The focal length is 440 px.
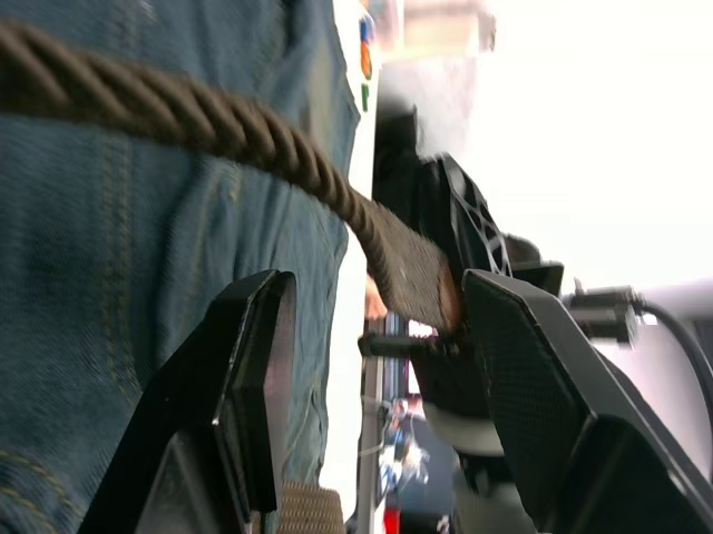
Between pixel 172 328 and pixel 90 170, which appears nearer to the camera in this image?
pixel 90 170

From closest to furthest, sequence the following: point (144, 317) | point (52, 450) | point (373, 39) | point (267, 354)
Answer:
point (267, 354) → point (52, 450) → point (144, 317) → point (373, 39)

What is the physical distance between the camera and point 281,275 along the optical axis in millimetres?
84

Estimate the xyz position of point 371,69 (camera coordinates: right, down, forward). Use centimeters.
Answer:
(2.5, -28.5, 64.1)

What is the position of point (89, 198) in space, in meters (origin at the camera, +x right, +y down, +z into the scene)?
(-0.079, -0.020, 0.132)

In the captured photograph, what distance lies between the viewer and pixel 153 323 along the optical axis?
0.505 feet

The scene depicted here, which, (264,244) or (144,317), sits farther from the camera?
(264,244)

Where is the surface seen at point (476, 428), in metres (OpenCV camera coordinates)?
(0.050, 0.067, 0.180)

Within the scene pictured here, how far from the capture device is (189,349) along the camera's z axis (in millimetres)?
65

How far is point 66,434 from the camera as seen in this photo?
117 mm

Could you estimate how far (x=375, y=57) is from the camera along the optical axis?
0.674 m

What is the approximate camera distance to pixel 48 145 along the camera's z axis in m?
0.119

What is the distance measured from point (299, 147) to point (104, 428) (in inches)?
4.25

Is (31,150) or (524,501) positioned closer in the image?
(524,501)

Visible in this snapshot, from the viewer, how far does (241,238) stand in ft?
0.696

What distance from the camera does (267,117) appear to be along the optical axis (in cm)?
7.2

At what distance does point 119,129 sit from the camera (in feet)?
0.199

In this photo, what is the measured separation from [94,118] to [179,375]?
36 millimetres

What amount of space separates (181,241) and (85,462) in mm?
79

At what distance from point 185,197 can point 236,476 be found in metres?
0.132

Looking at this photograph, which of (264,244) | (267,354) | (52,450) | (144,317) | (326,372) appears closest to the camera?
(267,354)

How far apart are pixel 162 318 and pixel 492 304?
4.79 inches
